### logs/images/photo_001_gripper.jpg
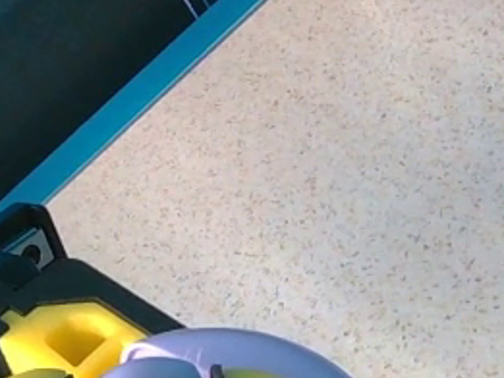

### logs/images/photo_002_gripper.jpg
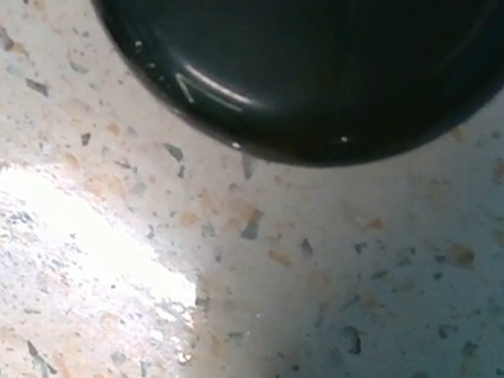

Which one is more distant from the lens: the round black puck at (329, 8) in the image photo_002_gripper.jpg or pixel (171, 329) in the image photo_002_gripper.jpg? pixel (171, 329) in the image photo_002_gripper.jpg
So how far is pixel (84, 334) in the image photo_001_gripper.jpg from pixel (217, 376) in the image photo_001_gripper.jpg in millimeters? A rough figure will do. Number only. 60
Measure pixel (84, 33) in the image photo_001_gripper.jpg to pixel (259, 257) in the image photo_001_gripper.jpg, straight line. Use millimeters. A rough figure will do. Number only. 327
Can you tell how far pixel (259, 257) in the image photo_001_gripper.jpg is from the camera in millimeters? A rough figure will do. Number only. 574
